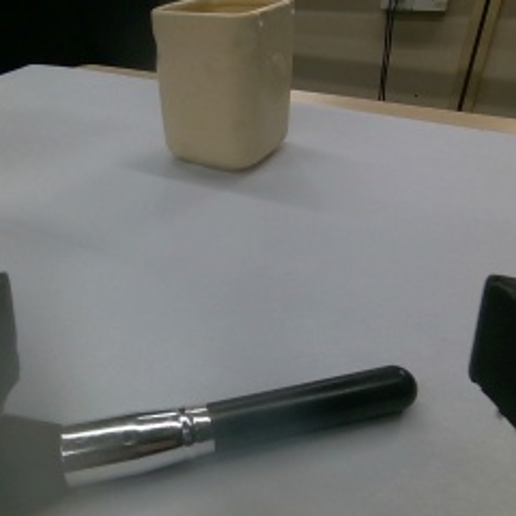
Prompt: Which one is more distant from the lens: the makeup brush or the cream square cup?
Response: cream square cup

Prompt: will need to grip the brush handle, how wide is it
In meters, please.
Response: 0.016

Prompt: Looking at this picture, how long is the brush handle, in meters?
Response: 0.076

